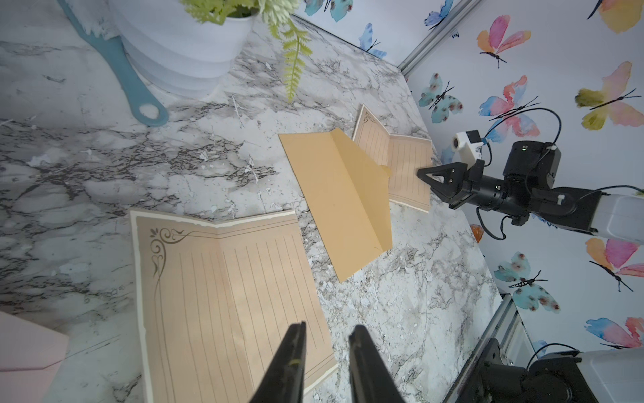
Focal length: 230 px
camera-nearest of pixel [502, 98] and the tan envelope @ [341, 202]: tan envelope @ [341, 202]
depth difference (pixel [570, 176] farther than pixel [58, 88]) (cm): 33
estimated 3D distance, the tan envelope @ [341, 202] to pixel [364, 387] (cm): 31
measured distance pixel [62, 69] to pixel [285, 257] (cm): 27
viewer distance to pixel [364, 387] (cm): 6
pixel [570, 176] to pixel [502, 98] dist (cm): 24
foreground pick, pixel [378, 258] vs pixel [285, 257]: pixel [285, 257]
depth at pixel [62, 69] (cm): 21
